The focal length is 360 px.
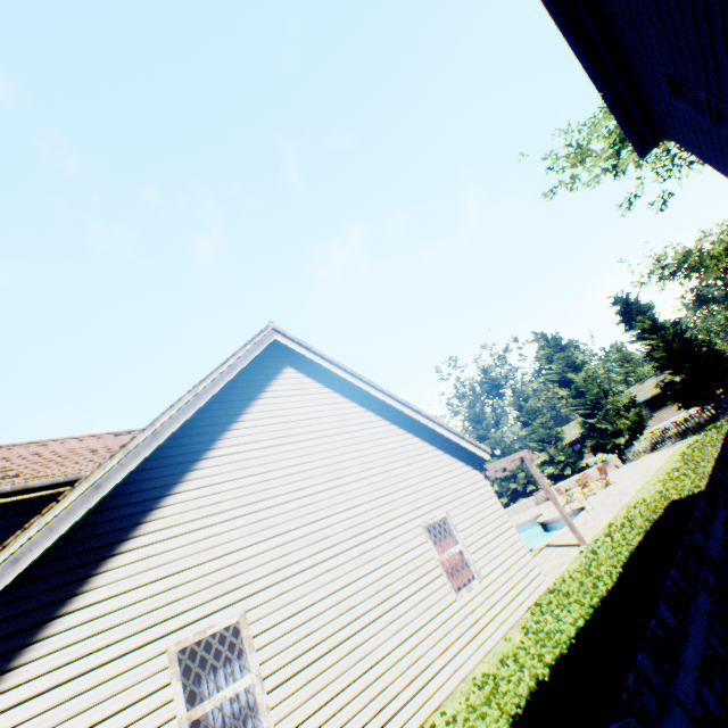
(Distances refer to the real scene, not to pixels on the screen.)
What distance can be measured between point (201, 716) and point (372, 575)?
10.1 feet

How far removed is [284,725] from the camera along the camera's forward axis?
4.75 m

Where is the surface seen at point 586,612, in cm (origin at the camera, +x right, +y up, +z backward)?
(387, -433, -634)

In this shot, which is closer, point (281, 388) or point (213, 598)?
point (213, 598)

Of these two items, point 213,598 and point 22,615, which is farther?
point 213,598

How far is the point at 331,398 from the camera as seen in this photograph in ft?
29.1

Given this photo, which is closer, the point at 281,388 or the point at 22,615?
the point at 22,615

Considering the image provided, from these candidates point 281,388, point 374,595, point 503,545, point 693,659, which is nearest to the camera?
point 693,659

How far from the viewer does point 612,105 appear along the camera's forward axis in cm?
612

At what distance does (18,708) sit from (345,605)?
402 cm

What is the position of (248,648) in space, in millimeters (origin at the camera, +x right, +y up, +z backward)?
(-1593, -3932, -5023)

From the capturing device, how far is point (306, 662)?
529 cm

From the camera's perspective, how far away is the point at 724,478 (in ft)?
18.5

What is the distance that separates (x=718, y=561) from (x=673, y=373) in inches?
1321

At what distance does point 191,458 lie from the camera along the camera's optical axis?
6188 millimetres

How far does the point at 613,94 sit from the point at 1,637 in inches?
434

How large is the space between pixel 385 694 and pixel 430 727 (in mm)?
747

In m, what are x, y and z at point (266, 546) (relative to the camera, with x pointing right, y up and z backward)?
(-1.60, -3.00, -5.98)

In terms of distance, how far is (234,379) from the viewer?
302 inches

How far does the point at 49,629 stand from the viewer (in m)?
4.16

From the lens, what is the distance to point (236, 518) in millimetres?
5988

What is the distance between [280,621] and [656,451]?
102ft

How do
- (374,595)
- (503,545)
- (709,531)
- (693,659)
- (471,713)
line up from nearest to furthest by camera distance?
(693,659) < (709,531) < (471,713) < (374,595) < (503,545)
